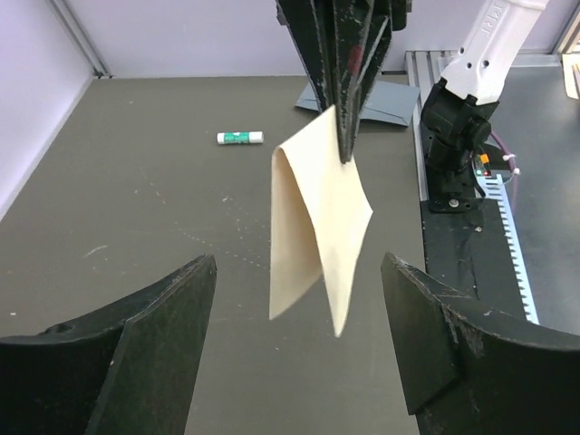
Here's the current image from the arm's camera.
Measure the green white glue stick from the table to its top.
The green white glue stick rises 1.8 cm from the table.

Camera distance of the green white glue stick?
The green white glue stick has a depth from the camera of 63.8 cm.

